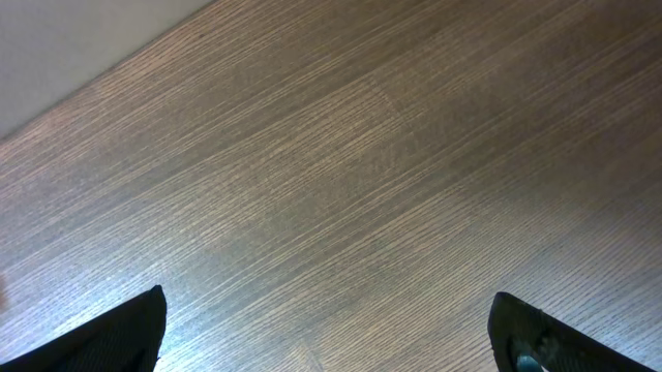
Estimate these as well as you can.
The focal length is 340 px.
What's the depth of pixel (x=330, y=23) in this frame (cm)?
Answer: 30.2
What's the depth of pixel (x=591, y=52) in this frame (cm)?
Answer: 28.8
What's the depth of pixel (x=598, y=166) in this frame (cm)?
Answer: 27.5
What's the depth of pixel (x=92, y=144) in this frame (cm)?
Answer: 29.6
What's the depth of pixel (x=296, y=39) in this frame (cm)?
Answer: 30.1
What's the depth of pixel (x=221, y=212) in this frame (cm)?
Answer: 28.4
